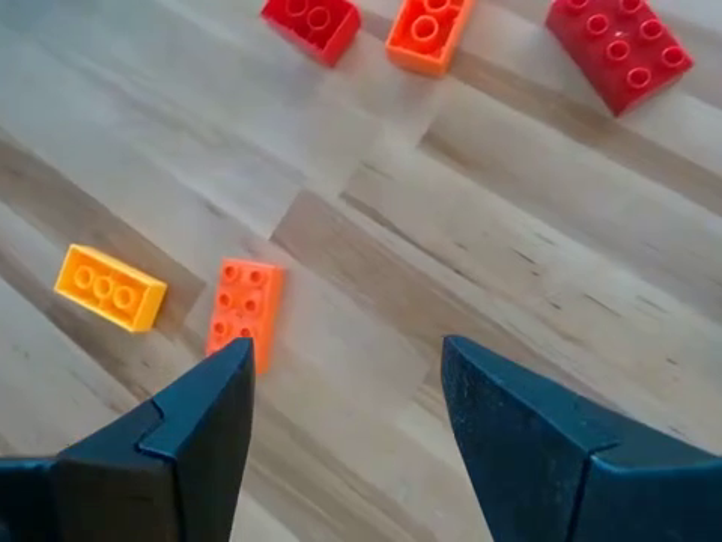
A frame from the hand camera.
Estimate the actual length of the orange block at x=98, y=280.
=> Approximately 6.7 cm.
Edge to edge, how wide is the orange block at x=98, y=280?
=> Approximately 3.6 cm.
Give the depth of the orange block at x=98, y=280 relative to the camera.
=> Approximately 29.9 cm.
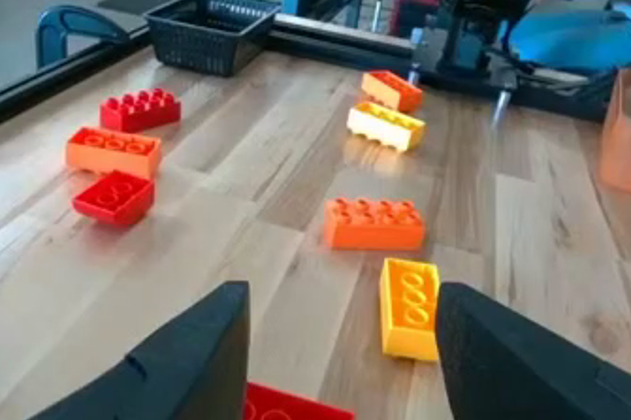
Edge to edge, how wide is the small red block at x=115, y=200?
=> Approximately 4.1 cm.
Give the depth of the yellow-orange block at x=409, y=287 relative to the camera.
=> Approximately 35.6 cm.
